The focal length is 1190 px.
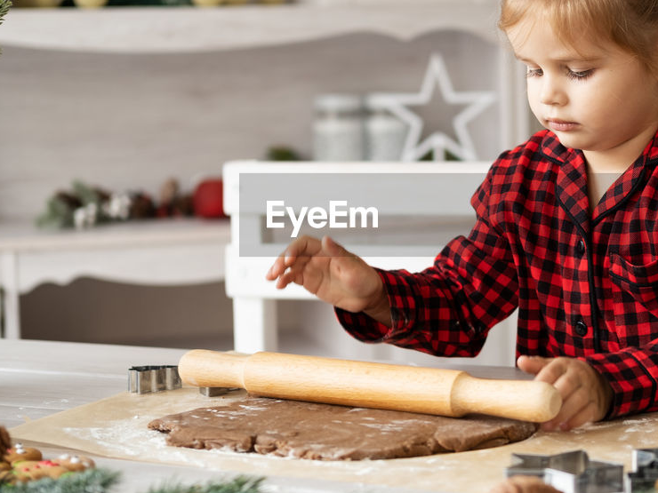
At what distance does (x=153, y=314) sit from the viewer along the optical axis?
316 cm

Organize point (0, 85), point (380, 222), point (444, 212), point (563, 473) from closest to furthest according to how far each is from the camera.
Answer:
point (563, 473) → point (444, 212) → point (380, 222) → point (0, 85)

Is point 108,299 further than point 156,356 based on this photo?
Yes

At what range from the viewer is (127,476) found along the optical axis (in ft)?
2.59

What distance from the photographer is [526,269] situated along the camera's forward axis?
50.7 inches

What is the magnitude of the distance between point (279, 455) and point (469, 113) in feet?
7.26

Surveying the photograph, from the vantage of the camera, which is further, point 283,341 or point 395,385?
point 283,341

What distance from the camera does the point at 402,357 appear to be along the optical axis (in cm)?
247

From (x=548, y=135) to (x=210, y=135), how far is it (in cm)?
194

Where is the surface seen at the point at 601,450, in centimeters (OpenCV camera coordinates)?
(19, 14, 82)

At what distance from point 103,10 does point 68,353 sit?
157 cm

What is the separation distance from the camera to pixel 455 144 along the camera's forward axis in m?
2.93

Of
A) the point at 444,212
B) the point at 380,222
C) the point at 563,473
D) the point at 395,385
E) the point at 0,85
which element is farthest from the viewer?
the point at 0,85

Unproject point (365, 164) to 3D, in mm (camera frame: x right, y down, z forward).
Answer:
(49, -112, 1630)

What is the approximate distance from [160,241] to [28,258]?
28 centimetres

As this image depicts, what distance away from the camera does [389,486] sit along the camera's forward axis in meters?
0.76

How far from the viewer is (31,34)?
265cm

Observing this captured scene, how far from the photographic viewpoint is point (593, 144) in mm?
1158

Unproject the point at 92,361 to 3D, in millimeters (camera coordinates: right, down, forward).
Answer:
(-235, 115, 1207)

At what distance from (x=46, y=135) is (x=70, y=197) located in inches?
12.6

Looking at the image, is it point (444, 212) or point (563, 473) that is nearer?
point (563, 473)

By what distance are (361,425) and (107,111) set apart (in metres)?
2.34

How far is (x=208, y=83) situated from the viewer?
312 centimetres
